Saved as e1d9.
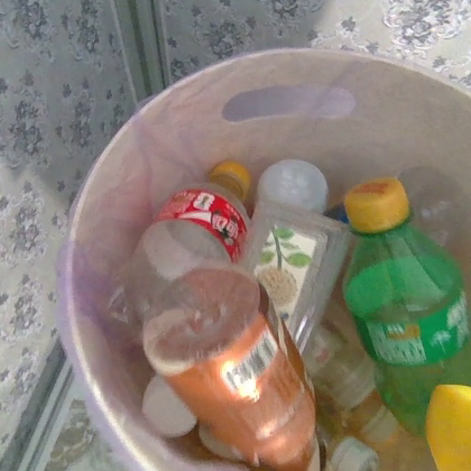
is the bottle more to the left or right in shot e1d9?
Right
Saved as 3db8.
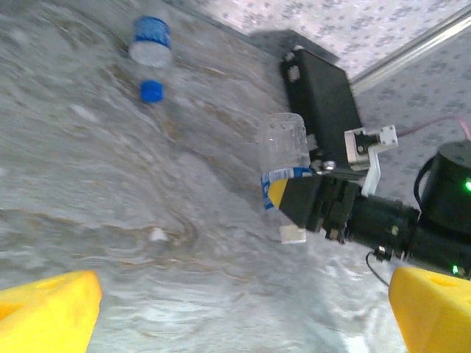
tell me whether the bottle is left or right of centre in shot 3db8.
Left
